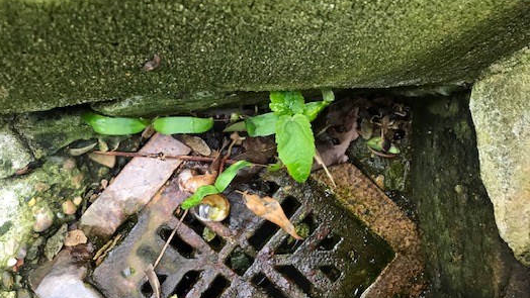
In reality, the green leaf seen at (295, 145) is 1 in wide.
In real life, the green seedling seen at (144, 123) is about 4 in long.
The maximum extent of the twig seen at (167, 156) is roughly 5 in.
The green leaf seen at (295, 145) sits 20 in from the camera.
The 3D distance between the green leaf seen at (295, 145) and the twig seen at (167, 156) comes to 4 in.
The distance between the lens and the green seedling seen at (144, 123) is 22 in.
